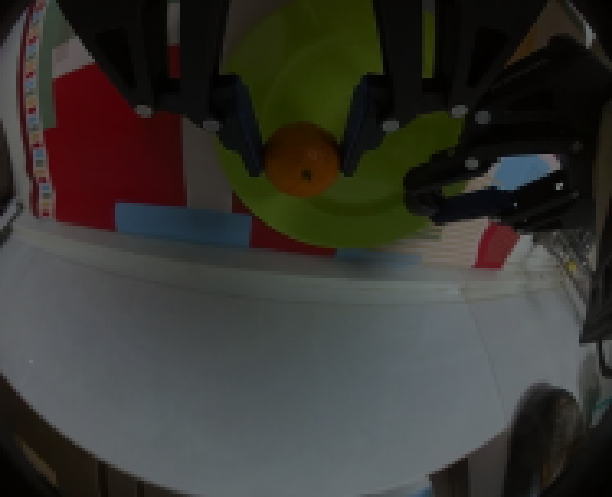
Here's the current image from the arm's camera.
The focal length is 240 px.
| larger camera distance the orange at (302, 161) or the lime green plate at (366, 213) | the lime green plate |
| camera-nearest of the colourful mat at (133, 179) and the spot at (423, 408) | the spot at (423, 408) |
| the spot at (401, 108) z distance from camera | 2.4 inches |
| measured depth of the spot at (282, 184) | 4.3 inches |
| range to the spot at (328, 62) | 5.2 inches |
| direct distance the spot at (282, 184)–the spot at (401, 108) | 2.5 inches |
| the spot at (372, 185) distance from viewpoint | 7.8 inches |
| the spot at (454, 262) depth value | 10.3 inches |
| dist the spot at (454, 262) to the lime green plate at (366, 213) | 6.3 inches |
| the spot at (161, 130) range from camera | 6.3 inches |
